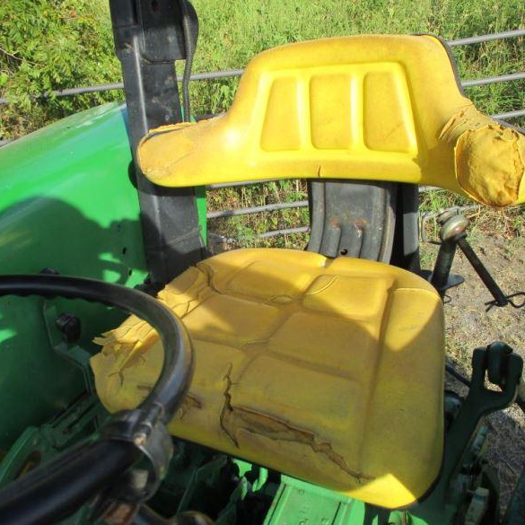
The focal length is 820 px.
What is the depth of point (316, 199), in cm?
138.6
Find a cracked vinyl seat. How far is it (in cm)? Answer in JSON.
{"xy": [320, 312], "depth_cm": 108.7}
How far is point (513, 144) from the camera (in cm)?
99.9
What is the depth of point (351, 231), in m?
1.360
